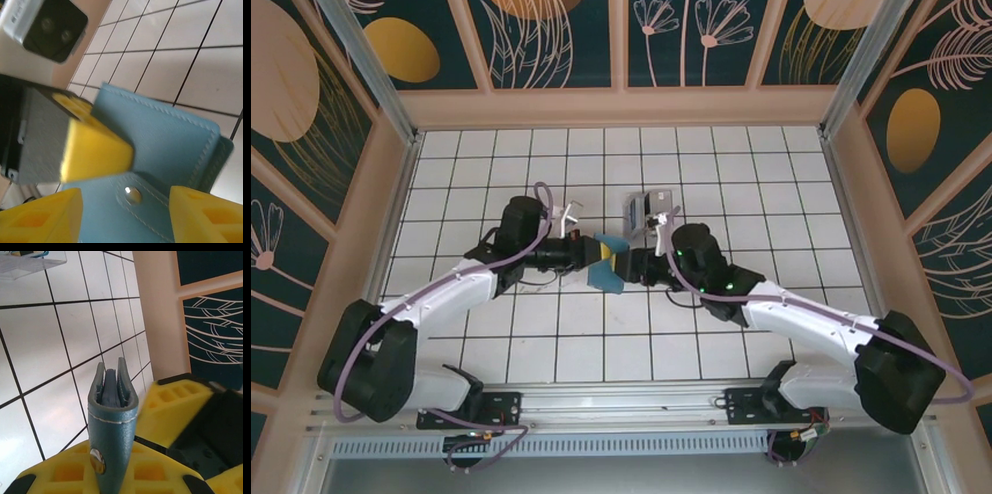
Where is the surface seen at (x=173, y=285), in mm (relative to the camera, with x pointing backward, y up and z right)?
(-649, 264, 158)

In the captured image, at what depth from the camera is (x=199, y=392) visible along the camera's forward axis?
147 millimetres

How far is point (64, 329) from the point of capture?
1.030 ft

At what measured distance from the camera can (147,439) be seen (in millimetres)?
144

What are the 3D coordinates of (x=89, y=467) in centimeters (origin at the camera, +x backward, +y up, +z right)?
(-6.7, -3.1, -1.1)

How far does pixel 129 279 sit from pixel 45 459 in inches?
19.44

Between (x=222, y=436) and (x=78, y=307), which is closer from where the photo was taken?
(x=222, y=436)

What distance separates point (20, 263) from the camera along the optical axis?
19.7 cm

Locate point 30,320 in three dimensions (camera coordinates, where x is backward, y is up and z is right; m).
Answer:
(-0.255, 0.065, -0.114)

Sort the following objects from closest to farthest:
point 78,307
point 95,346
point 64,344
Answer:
point 64,344 < point 78,307 < point 95,346

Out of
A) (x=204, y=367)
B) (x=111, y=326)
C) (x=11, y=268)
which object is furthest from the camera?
(x=204, y=367)

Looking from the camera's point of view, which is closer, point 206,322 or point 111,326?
point 111,326

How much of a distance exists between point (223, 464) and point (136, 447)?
0.107 meters

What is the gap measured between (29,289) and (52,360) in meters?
0.094

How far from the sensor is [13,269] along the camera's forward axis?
214 mm

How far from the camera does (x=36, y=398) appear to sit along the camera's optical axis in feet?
0.841

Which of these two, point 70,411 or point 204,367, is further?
point 204,367

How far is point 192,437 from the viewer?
177 millimetres

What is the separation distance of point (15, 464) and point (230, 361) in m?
0.645

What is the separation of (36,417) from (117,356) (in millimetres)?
259

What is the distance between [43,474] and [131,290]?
1.897ft

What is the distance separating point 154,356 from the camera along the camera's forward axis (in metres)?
0.727

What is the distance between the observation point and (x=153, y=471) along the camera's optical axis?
7.1 centimetres
